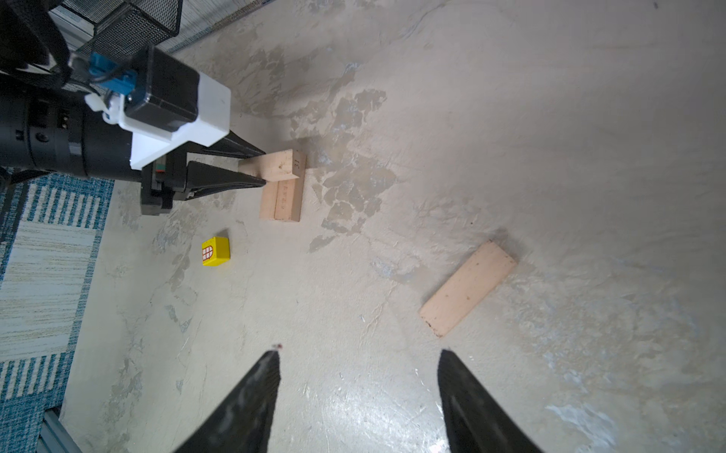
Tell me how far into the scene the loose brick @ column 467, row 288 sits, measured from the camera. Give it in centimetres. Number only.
18.4
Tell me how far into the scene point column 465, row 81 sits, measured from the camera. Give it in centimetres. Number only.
22.4
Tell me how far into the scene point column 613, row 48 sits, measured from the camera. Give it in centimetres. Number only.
17.9
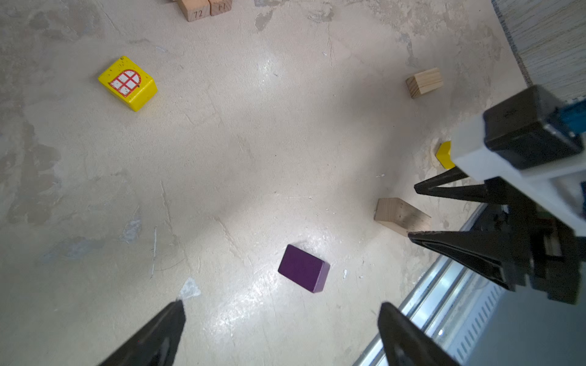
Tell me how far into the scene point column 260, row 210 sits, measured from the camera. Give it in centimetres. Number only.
21.7
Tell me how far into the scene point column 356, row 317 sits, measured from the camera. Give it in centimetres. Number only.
24.2
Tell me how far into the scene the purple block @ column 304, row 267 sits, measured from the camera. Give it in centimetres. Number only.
20.7
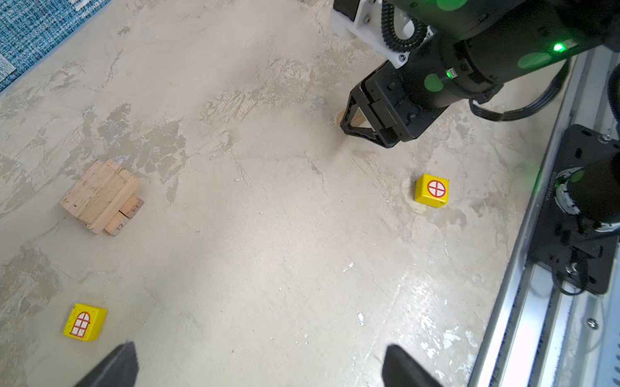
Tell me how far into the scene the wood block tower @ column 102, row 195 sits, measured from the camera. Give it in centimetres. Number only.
27.7
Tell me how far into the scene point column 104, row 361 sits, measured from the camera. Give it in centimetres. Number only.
7.4
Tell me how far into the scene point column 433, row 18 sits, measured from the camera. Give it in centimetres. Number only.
17.8
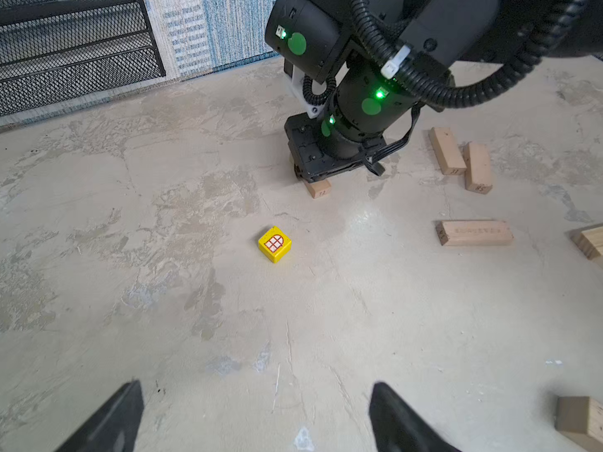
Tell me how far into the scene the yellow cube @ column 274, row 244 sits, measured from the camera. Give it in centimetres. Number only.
32.5
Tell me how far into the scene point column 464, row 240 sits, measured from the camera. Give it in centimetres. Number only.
36.4
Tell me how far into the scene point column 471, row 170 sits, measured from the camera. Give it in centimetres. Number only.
41.6
